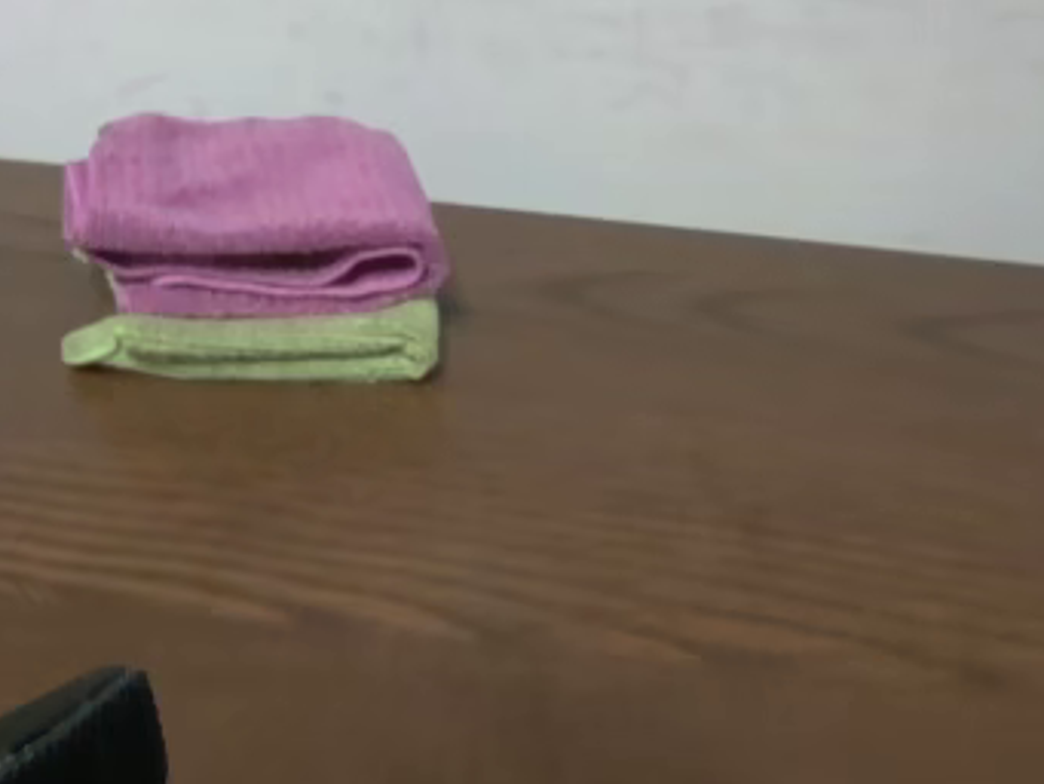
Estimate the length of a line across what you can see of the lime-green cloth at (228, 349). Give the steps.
Real span ≈ 15.6 cm
Opposite edges: (65, 358), (435, 339)
Span in the image = √((435 − 65)² + (358 − 339)²) = 370 px
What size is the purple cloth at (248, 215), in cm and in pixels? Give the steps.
Real span ≈ 15.1 cm
Opposite edges: (65, 215), (430, 215)
Span in the image = 430 − 65 = 365 px
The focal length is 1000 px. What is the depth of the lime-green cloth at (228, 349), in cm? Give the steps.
Distance = focal length × real span / span in the image = 1000 × 15.6 / 370 = 42.2 cm
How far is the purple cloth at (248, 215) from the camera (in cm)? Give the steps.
Distance = focal length × real span / span in the image = 1000 × 15.1 / 365 = 41.4 cm
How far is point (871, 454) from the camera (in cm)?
43.4
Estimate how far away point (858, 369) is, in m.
0.50
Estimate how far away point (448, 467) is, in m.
0.40
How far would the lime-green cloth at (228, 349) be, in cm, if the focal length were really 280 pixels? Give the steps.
Distance = focal length × real span / span in the image = 280 × 15.6 / 370 = 11.8 cm
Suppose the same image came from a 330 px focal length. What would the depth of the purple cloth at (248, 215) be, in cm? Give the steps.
Distance = focal length × real span / span in the image = 330 × 15.1 / 365 = 13.7 cm
